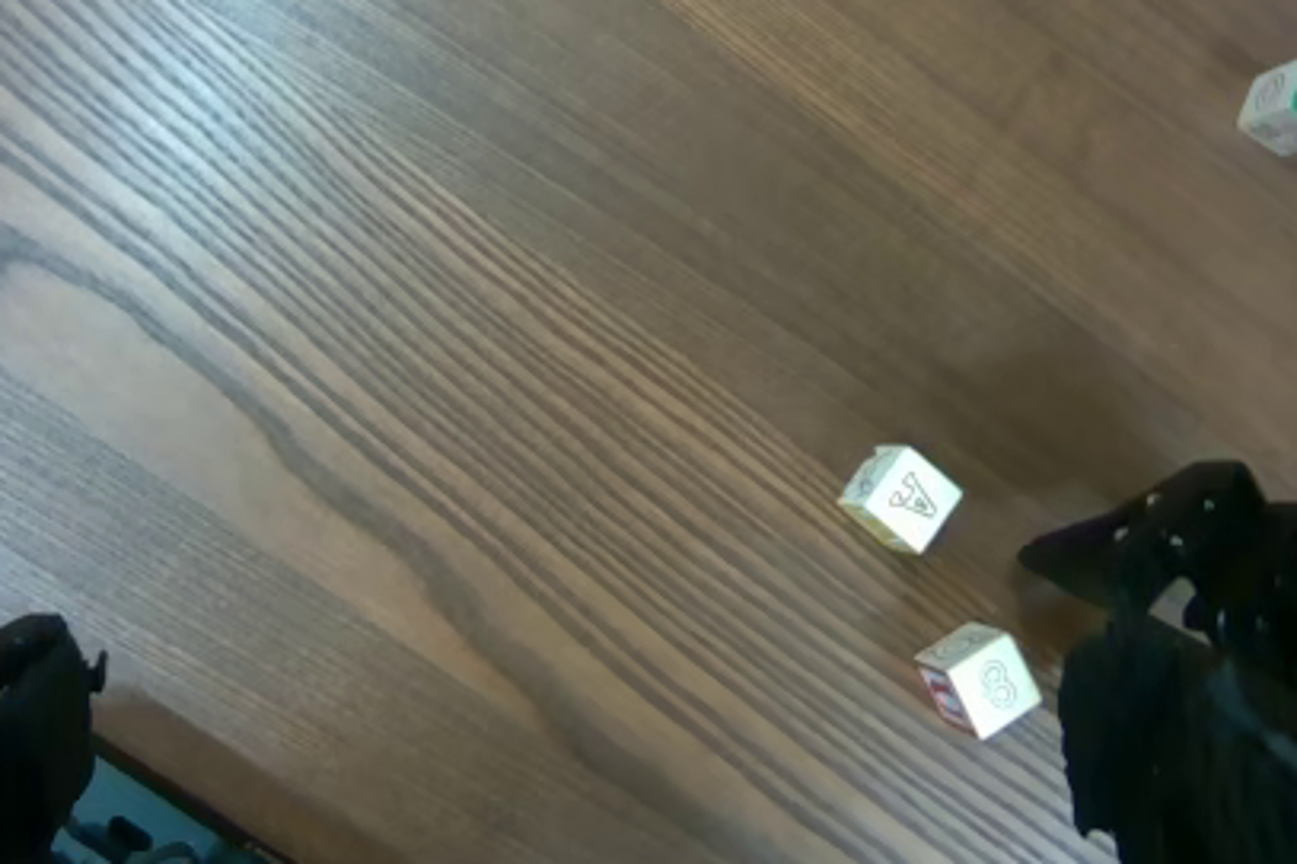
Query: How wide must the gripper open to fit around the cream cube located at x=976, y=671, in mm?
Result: roughly 37 mm
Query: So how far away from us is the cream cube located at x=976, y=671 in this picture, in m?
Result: roughly 0.392 m
